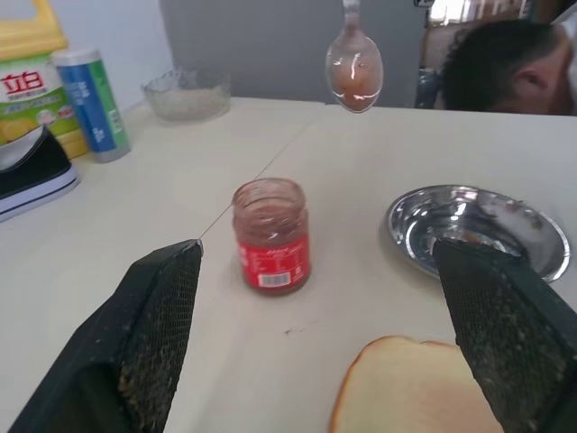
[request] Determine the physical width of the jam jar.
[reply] 2.1in
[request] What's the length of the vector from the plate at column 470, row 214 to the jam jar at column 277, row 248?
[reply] 7.7in
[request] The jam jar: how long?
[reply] 3.5in
